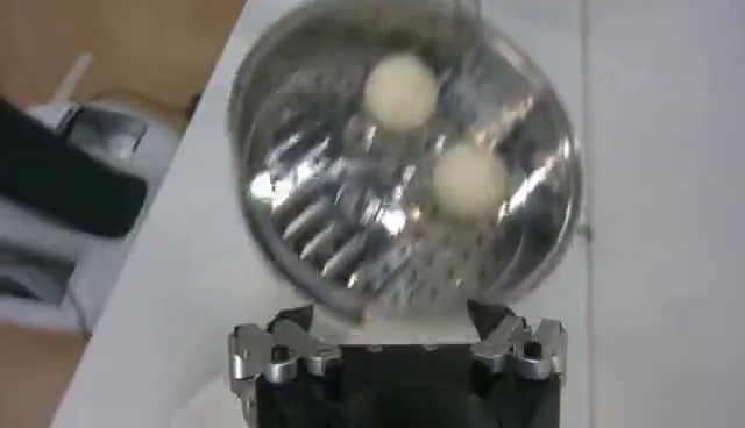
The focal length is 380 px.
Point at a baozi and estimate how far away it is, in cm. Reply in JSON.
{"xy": [401, 88], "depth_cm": 35.3}
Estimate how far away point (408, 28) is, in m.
0.382
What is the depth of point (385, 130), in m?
0.377
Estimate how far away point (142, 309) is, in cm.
41.6
